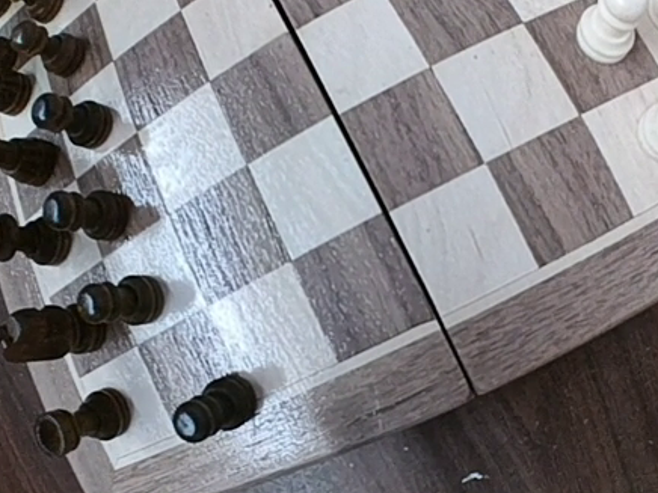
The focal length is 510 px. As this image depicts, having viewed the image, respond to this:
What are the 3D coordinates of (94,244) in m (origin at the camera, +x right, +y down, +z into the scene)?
(-0.078, -0.001, 0.159)

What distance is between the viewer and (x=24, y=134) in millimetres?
171

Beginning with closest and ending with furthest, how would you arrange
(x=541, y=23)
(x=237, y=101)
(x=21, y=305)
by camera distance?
1. (x=541, y=23)
2. (x=237, y=101)
3. (x=21, y=305)

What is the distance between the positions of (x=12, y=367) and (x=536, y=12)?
24.8 centimetres

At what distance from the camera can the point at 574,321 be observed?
120 millimetres

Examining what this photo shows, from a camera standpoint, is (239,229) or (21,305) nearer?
(239,229)

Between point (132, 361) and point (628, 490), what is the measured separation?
16.9cm

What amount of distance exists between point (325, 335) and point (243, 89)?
0.246 feet

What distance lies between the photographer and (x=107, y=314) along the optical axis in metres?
0.130

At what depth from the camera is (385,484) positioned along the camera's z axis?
0.515 feet

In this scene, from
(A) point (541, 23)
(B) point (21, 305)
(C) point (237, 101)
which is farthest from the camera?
(B) point (21, 305)

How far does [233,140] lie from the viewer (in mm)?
146

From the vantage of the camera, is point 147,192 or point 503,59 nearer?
point 503,59

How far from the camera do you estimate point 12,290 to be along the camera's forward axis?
6.71 inches

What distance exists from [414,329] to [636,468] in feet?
0.304

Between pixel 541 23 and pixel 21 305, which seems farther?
pixel 21 305

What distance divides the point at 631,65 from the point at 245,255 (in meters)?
0.121

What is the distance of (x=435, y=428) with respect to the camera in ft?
0.504

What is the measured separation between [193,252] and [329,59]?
6.8 cm

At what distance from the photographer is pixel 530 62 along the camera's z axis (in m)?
0.125

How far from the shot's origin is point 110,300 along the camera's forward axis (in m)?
0.131

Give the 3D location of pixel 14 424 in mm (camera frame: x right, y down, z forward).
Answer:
(-150, 81, 202)

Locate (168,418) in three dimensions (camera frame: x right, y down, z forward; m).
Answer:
(-0.051, 0.053, 0.150)
